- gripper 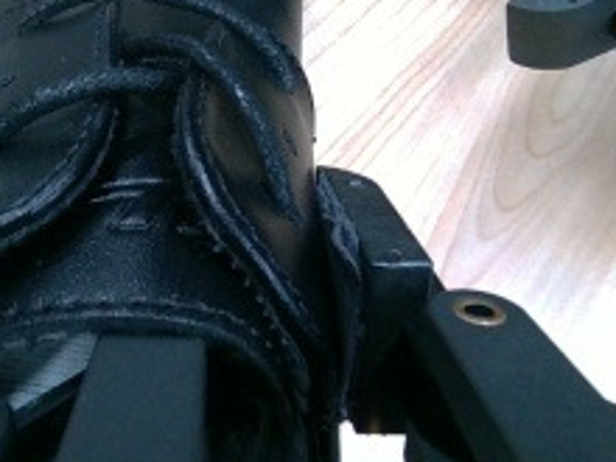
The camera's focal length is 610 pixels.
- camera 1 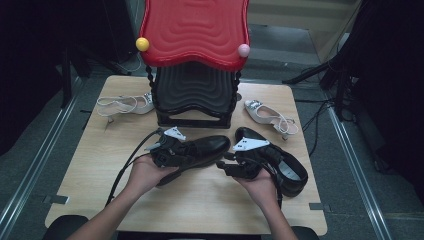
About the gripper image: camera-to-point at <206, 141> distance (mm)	78
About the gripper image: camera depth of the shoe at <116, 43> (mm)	88
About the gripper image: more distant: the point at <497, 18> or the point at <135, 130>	point at <497, 18>
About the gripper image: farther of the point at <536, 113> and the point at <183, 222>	point at <536, 113>
